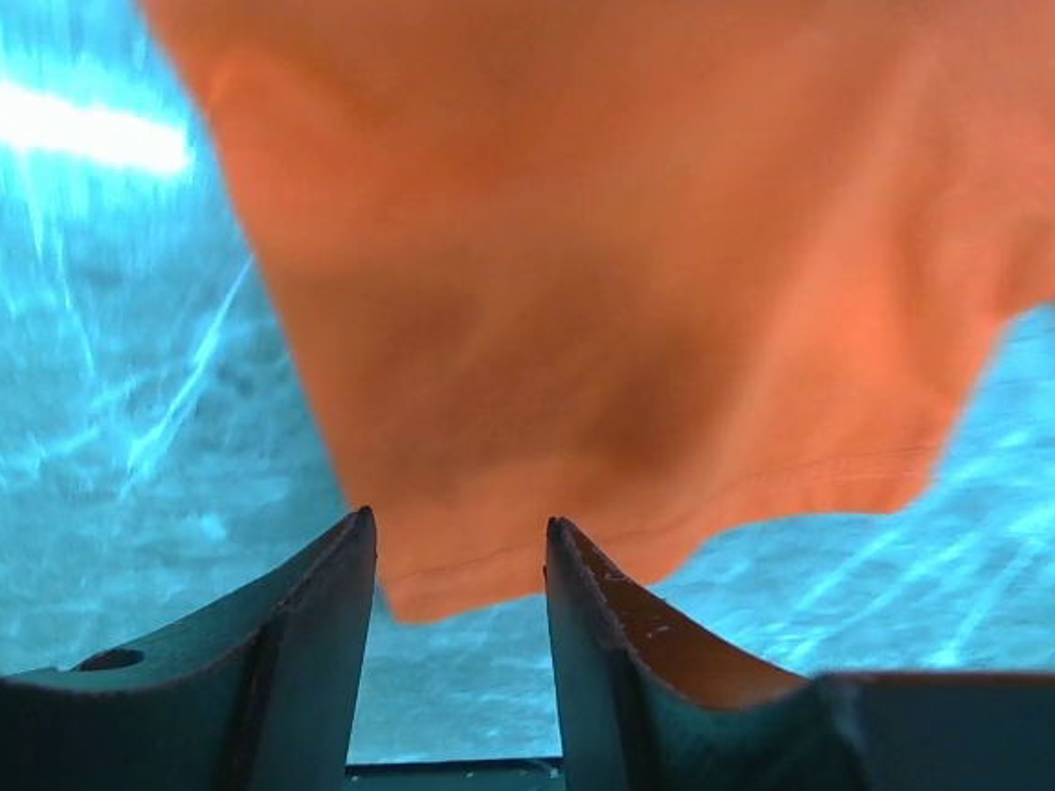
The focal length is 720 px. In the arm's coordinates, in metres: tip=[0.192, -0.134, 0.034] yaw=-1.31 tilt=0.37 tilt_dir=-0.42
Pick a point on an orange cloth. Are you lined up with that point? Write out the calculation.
Orange cloth: at (663, 274)
Spot straight below the gripper: (437, 460)
Error right in the image ≈ 0.050 m
Error up in the image ≈ 0.044 m
Image right, in the arm's axes = (cos(yaw), sin(yaw)) = (cos(-1.31), sin(-1.31)) = (0.258, -0.966)
Image up, in the arm's axes = (-sin(yaw), cos(yaw)) = (0.966, 0.258)
Move = error right × image right + error up × image up = 0.050 × (0.258, -0.966) + 0.044 × (0.966, 0.258) = (0.055, -0.037) m
New position = tip + move = (0.192, -0.134) + (0.055, -0.037) = (0.247, -0.171) m
Length of the move = √(0.055² + (-0.037)²) = 0.066 m
Lined up (within 0.02 m)? 0.066 ≥ 0.02, so no
